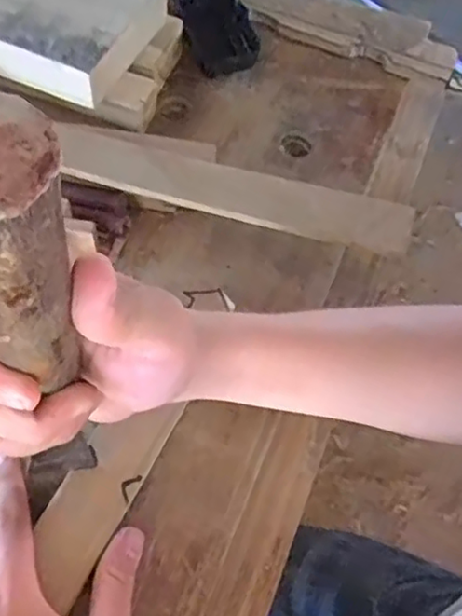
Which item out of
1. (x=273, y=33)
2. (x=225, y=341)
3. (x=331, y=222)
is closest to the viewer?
(x=225, y=341)

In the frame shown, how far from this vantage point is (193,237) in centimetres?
45.4

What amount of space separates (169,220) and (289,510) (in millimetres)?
209

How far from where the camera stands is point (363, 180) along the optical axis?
19.57 inches

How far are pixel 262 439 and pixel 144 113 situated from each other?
0.251 m

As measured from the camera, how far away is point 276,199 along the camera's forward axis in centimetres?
41.1

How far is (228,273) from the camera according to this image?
1.438ft

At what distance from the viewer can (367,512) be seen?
1.259 metres

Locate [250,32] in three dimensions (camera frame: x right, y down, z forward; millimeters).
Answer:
(15, -227, 536)

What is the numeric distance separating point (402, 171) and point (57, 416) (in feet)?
1.280

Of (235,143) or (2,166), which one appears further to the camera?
(235,143)

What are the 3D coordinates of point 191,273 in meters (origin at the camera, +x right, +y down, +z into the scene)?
(-0.027, -0.023, 0.435)

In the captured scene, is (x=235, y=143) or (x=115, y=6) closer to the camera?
(x=115, y=6)

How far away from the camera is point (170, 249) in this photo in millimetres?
446

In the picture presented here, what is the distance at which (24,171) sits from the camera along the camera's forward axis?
12.4 cm

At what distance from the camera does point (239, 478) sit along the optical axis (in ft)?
1.224

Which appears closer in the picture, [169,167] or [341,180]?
[169,167]

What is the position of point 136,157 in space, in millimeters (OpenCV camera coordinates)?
(-64, -101, 430)

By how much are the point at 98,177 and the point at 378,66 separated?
0.873ft

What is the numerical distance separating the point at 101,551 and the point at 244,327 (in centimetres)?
14.3

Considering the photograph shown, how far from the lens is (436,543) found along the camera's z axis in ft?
4.107

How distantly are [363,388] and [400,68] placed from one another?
327 mm

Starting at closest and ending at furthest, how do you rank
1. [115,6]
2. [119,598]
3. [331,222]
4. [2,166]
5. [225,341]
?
[2,166] → [225,341] → [119,598] → [331,222] → [115,6]
